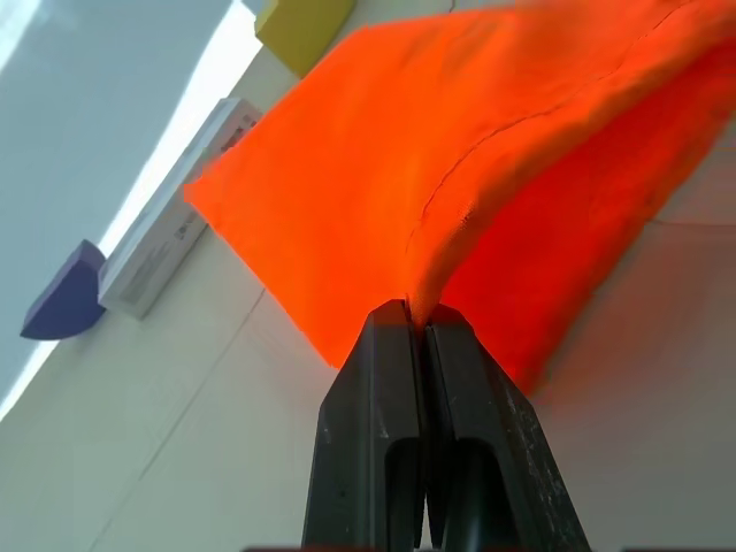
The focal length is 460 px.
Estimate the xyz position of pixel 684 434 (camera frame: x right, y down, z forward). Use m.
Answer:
(0.061, 0.030, 0.086)

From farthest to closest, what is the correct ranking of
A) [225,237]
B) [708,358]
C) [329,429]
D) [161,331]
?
[161,331] > [225,237] > [708,358] > [329,429]

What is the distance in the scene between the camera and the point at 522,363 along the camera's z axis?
111mm

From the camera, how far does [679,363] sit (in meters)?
0.093

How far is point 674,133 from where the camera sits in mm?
113

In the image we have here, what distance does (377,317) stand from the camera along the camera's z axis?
80 millimetres

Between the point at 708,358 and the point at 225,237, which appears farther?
the point at 225,237

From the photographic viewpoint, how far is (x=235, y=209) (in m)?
0.212

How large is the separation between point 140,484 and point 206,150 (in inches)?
9.61

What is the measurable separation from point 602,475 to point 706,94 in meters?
0.096

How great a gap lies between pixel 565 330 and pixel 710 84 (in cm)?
7.1

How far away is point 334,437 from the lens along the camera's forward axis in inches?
2.45

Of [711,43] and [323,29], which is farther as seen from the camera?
[323,29]

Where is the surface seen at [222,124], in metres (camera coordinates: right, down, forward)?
(-0.116, -0.122, 0.358)

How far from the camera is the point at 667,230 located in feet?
0.351

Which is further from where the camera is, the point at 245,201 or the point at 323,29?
the point at 323,29

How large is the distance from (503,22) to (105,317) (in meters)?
0.460

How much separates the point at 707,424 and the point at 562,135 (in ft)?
0.209

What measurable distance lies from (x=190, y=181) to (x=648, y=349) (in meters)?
0.344

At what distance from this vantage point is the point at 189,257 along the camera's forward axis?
363 millimetres

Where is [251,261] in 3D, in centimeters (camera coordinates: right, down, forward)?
(-4.9, -0.7, 18.9)

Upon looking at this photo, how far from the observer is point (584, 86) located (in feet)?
0.354

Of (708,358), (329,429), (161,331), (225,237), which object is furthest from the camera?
(161,331)
